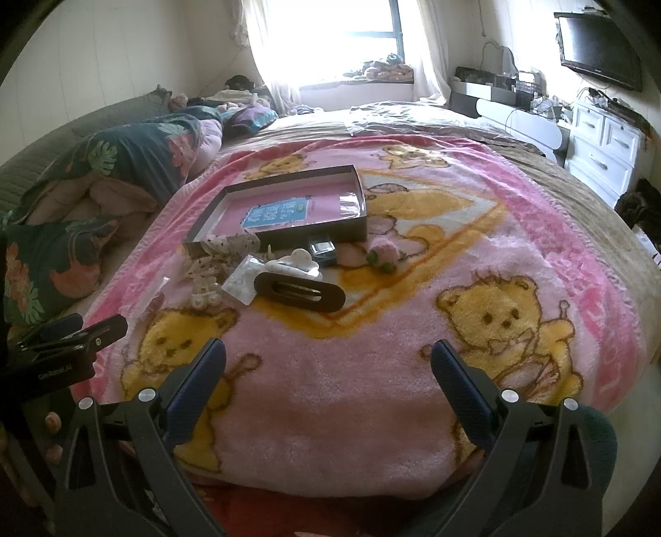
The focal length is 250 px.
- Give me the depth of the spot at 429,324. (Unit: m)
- 0.236 meters
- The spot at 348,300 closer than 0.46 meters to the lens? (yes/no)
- Yes
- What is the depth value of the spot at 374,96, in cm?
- 231.3 centimeters
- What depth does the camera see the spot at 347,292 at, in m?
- 0.286 meters
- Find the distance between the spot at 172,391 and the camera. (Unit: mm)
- 69 millimeters
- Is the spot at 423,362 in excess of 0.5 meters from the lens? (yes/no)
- No
